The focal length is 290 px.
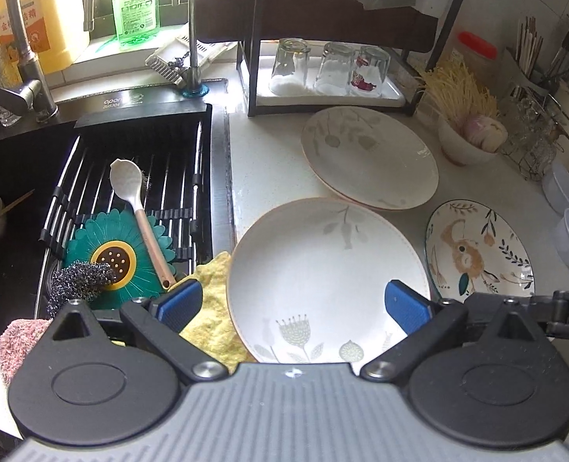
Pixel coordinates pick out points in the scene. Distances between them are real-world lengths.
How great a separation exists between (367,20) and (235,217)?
376mm

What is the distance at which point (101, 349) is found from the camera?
6.0cm

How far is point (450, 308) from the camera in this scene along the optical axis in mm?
85

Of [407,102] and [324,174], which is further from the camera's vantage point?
[407,102]

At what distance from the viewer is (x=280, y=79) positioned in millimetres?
438

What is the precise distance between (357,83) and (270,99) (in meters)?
0.169

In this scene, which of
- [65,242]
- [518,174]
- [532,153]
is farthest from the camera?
[518,174]

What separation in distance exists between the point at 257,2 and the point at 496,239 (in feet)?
1.425

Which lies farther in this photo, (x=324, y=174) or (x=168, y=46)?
(x=168, y=46)

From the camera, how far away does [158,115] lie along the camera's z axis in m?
0.393

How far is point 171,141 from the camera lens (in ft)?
1.408

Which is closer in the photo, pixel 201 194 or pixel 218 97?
pixel 201 194

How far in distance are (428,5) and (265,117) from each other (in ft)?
1.005

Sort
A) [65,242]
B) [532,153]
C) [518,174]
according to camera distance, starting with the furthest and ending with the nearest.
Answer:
[518,174]
[532,153]
[65,242]

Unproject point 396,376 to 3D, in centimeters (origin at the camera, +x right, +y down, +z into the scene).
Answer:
(2.5, 3.4, 5.7)

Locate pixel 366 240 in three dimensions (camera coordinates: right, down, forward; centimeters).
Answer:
(8.6, 1.0, 29.9)

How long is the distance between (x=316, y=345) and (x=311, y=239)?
0.107m

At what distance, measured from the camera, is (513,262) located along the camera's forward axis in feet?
1.009

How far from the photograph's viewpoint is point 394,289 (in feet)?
0.423

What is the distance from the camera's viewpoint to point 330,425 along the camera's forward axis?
0.145 ft

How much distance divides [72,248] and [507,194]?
27.82 inches

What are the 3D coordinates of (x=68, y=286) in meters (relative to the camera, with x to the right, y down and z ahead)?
(-0.265, 0.073, 0.283)

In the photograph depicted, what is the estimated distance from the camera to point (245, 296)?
0.245m
